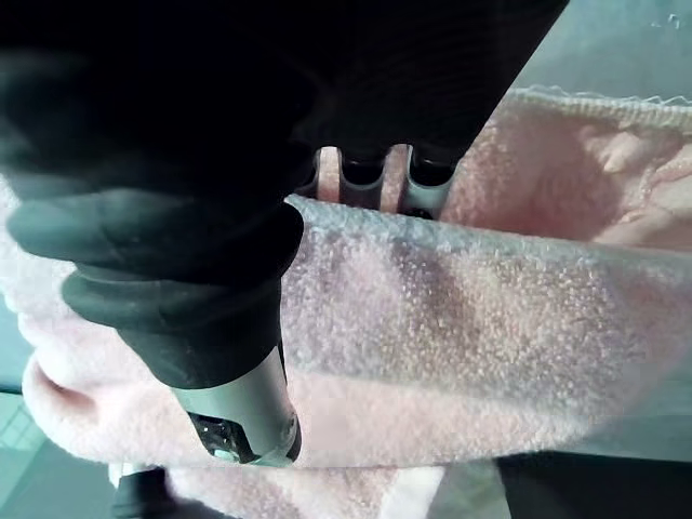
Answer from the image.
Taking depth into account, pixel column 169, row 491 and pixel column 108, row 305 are 18.9 cm apart.
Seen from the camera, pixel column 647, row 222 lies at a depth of 16.8 cm.
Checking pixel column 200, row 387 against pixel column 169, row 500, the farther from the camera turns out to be pixel column 169, row 500.
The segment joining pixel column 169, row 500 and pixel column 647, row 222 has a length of 30.5 cm.
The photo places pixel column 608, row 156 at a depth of 16.4 cm.
